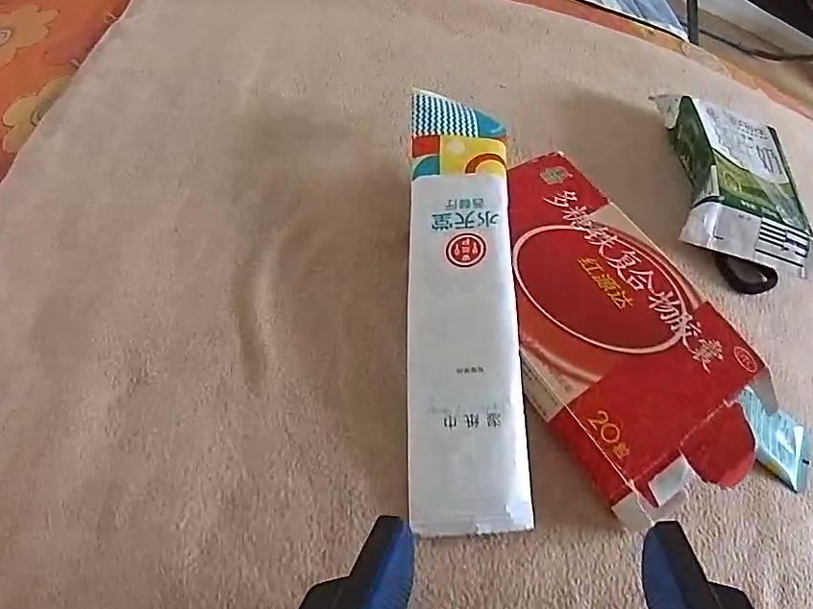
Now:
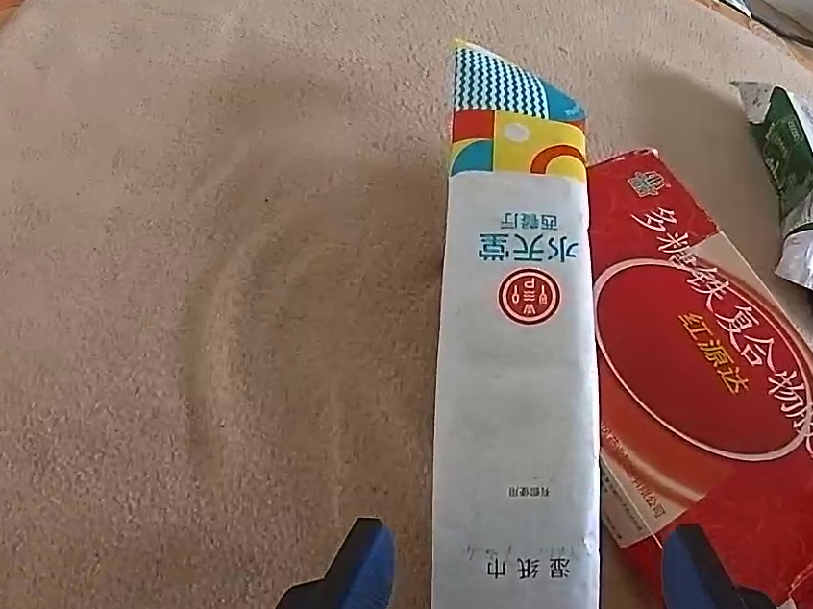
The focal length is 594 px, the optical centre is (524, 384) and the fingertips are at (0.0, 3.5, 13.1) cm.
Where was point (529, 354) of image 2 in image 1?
[467, 287]
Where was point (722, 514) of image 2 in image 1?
[617, 390]
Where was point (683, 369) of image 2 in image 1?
[581, 294]
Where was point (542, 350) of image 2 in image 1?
[476, 284]
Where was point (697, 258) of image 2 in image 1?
[592, 222]
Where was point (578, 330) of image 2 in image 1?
[500, 271]
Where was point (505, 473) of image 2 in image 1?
[453, 360]
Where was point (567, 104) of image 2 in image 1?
[493, 125]
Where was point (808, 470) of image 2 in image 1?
[685, 359]
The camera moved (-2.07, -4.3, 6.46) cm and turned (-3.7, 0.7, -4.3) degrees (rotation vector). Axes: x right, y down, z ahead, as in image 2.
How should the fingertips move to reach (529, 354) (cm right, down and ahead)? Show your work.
Match in image 1: (467, 287)
Lens distortion: small
With the camera's turn undone = (467, 287) rotated by (3.7, -0.7, 4.3) degrees = (468, 243)
Disparity in y = 243 - 354 = -111 px
Pixels from centre = 243 - 384 = -141 px
Depth = (focal length * move down - pixels from centre * move ahead) / disparity = (594 * (-4.3) - (-141) * 6.46) / (-111) = (-2554.2 - (-910.86)) / (-111) = -1643.34 / (-111) = 14.8 cm
Right of the camera = (x - centre x) * depth / focal length = (529 - 524) * 14.8 / 594 = 0.1 cm
Down from the camera = (y - centre y) * depth / focal length = (354 - 384) * 14.8 / 594 = -0.7 cm
From the fingertips = (right, down, depth) - fingertips = (0.1, -0.7, 14.8) - (0.0, 3.5, 13.1) = (0.1, -4.2, 1.7) cm
Would the fingertips close on that exact spot? no
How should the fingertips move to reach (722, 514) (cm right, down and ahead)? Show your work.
Match in image 1: (617, 390)
Lens distortion: small
With the camera's turn undone = (617, 390) rotated by (3.7, -0.7, 4.3) degrees = (610, 358)
Disparity in y = 358 - 514 = -156 px
Pixels from centre = 358 - 384 = -26 px
Depth = (focal length * move down - pixels from centre * move ahead) / disparity = (594 * (-4.3) - (-26) * 6.46) / (-156) = (-2554.2 - (-167.96)) / (-156) = -2386.24 / (-156) = 15.3 cm
Right of the camera: about 5.4 cm
Down from the camera: about 3.6 cm
From the fingertips = (right, down, depth) - fingertips = (5.4, 3.6, 15.3) - (0.0, 3.5, 13.1) = (5.4, 0.1, 2.2) cm
Would the fingertips close on that exact spot? no
